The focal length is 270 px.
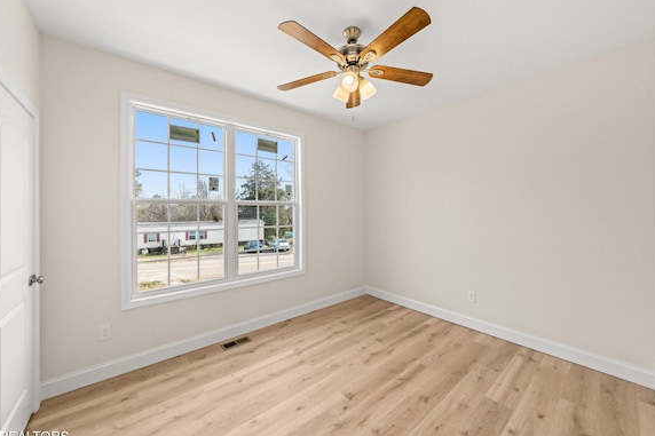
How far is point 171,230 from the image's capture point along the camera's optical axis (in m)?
2.67

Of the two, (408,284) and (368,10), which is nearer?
(368,10)

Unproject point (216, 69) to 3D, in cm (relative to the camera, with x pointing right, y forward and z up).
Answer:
(-103, 250, 139)

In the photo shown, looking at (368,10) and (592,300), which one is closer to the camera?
(368,10)

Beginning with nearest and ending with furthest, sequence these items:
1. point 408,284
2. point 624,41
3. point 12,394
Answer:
point 12,394 < point 624,41 < point 408,284

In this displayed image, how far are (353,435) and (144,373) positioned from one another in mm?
1830

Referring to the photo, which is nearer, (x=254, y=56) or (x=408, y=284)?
(x=254, y=56)

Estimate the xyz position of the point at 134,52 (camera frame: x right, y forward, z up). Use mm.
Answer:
(-1600, 2231, 1379)

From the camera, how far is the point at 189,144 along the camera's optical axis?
2.77 meters

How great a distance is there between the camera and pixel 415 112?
3563mm

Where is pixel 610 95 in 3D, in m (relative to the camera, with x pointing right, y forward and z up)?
(2.38, 2.20, 1.03)

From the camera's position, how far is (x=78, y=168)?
2.13 m

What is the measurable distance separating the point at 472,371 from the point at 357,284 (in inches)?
85.1

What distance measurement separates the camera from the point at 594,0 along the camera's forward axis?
1.64m

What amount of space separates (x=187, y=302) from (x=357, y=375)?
176 centimetres

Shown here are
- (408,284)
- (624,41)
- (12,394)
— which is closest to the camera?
(12,394)

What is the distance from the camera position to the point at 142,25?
193cm

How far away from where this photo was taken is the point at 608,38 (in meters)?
2.00

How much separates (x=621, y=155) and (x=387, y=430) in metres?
2.80

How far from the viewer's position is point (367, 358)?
2522 mm

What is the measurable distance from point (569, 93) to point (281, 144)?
3.04m

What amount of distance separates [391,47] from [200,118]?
80.5 inches

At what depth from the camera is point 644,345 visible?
2.10m
